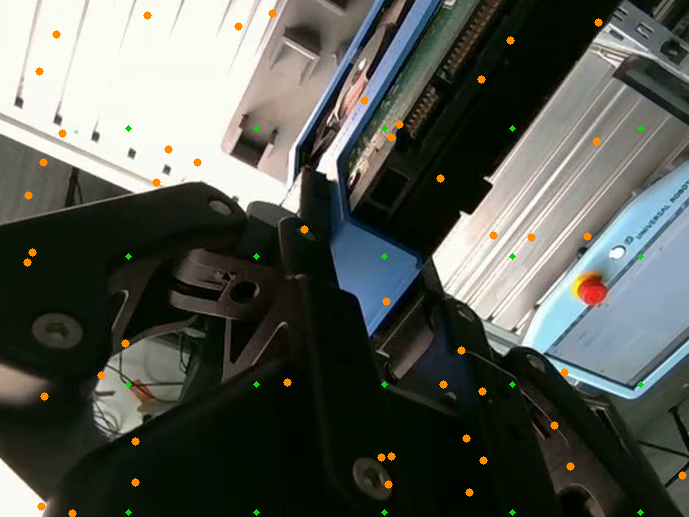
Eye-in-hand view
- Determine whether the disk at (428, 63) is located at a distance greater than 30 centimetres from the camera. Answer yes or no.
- no
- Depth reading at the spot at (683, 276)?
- 61.7 centimetres or so.
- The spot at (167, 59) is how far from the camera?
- I'd say 50.1 centimetres.
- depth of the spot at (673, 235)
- I'd estimate 58.4 centimetres.
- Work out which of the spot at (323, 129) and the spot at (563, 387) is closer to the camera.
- It looks like the spot at (563, 387) is nearer.
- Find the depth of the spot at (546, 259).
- That's 63.8 centimetres.
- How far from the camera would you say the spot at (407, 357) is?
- Somewhere near 12.9 centimetres.
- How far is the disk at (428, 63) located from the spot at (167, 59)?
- That's roughly 44.3 centimetres.
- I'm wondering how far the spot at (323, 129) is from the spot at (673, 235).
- They're about 51.4 centimetres apart.
